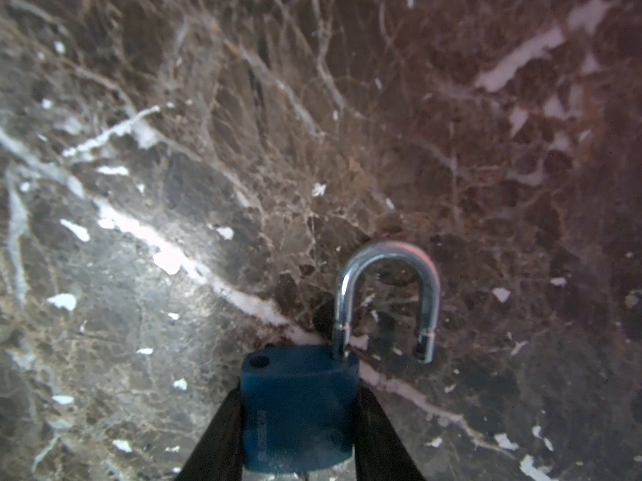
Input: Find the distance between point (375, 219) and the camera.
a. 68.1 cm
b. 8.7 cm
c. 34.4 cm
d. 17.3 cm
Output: b
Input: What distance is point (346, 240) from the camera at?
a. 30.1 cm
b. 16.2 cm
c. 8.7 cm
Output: c
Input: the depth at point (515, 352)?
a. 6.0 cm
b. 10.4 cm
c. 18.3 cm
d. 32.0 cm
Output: b
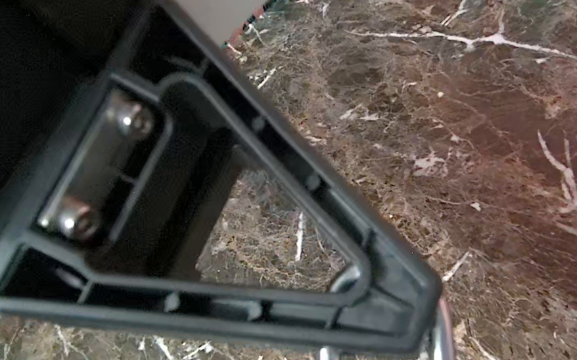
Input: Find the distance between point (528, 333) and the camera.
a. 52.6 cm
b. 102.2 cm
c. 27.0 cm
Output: c
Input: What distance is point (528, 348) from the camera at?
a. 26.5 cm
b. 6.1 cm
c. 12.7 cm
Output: a
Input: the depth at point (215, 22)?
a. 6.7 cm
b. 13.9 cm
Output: b
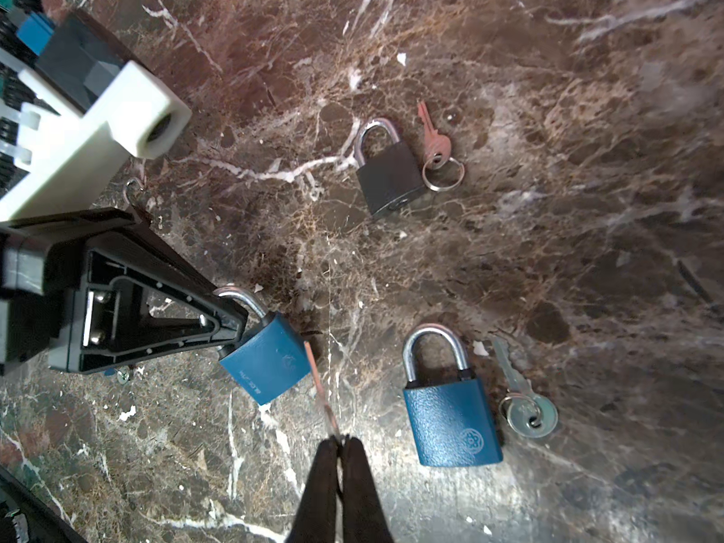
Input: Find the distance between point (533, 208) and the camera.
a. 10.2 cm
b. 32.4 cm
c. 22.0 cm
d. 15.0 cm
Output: d
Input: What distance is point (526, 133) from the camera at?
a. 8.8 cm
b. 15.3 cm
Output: b
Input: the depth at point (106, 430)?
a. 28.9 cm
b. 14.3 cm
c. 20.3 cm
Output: a
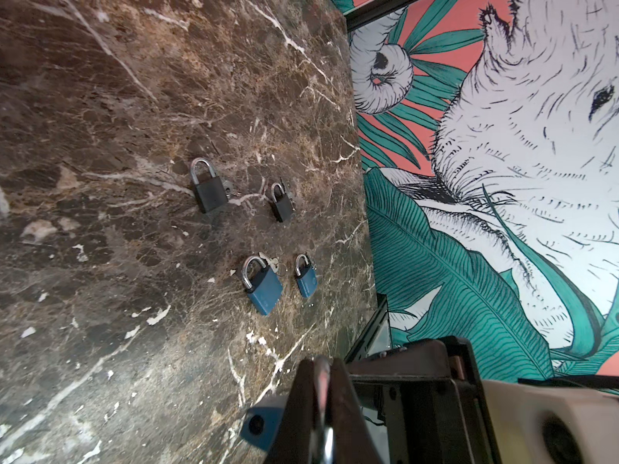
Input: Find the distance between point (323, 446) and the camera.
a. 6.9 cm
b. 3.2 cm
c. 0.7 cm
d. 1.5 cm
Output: a
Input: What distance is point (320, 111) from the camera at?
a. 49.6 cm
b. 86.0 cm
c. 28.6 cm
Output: a
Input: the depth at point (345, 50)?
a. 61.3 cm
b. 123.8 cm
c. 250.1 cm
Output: a
